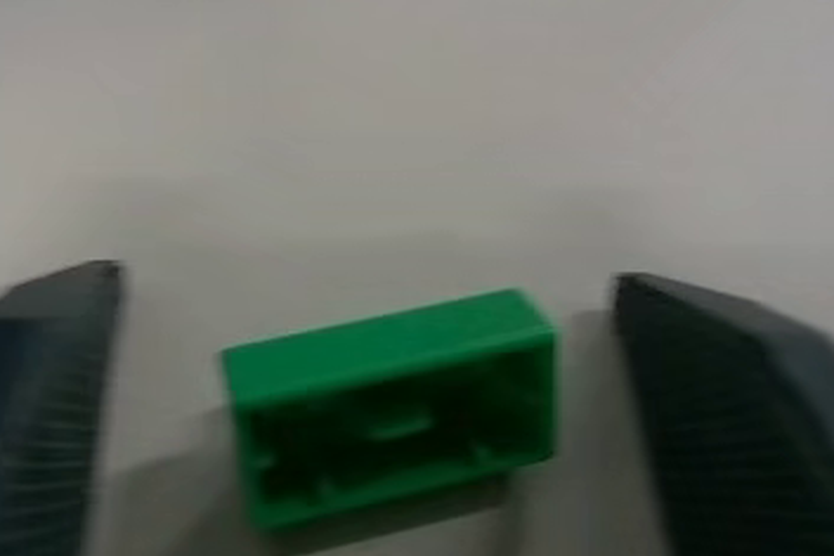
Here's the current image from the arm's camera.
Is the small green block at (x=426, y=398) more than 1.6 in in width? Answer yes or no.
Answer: No.
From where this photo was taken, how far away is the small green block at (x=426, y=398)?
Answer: 3.6 in.
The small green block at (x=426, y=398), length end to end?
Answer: 1.2 in.
